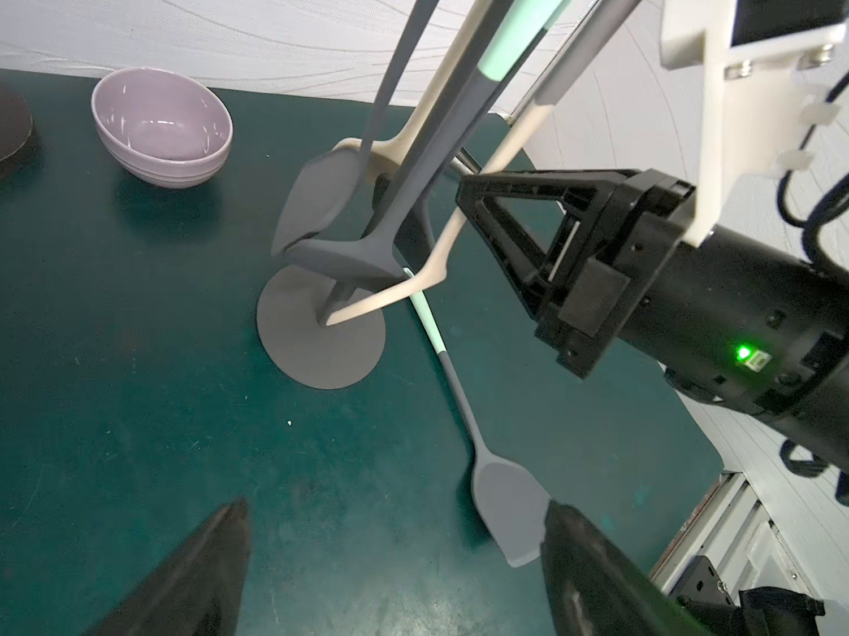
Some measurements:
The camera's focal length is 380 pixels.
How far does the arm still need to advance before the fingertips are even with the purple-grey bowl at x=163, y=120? Along the tool axis, the purple-grey bowl at x=163, y=120 sits beyond the tool tip by 0.370 meters.
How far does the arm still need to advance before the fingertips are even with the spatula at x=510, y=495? Along the tool axis, the spatula at x=510, y=495 sits beyond the tool tip by 0.207 meters.
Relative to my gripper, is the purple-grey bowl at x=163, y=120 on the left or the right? For alignment with the purple-grey bowl at x=163, y=120, the direction of travel is left.
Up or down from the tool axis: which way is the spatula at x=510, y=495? For pointing at the spatula at x=510, y=495, the required vertical shift in the gripper frame is down.
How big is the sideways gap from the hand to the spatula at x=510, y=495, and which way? The left/right gap between the gripper fingers and the spatula at x=510, y=495 measures 0.117 meters right.
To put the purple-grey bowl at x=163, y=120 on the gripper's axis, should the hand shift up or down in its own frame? For pointing at the purple-grey bowl at x=163, y=120, the required vertical shift in the gripper's own frame is up.
